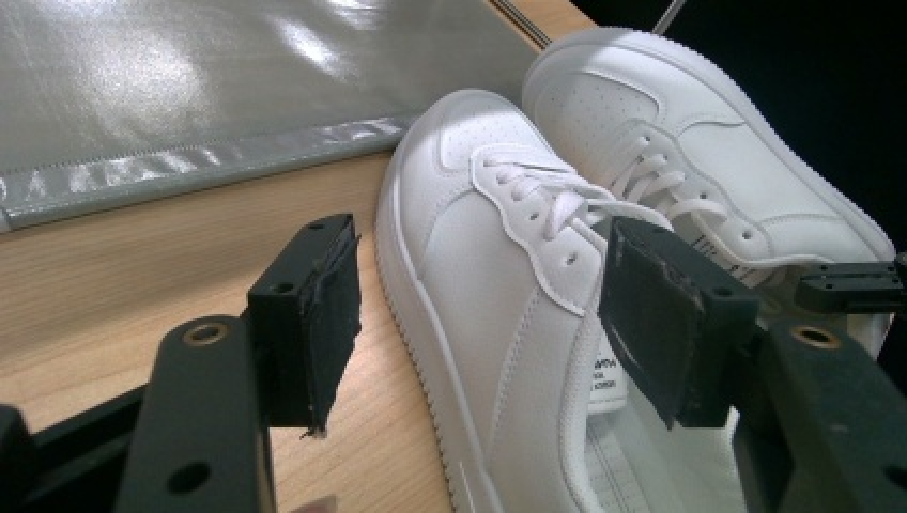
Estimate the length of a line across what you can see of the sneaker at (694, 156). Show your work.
Real size ≈ 21.0 cm
Opposite edges: (554, 43), (825, 262)
Size in pixels = √((825 - 554)² + (262 - 43)²) = 348 px
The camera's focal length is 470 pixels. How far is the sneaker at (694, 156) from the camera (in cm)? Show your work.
Depth = focal length × real size / size in pixels = 470 × 21.0 / 348 = 28.4 cm
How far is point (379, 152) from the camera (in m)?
0.29
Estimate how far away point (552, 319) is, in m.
0.15
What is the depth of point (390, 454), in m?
0.19
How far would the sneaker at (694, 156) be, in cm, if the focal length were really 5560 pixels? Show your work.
Depth = focal length × real size / size in pixels = 5560 × 21.0 / 348 = 335.5 cm
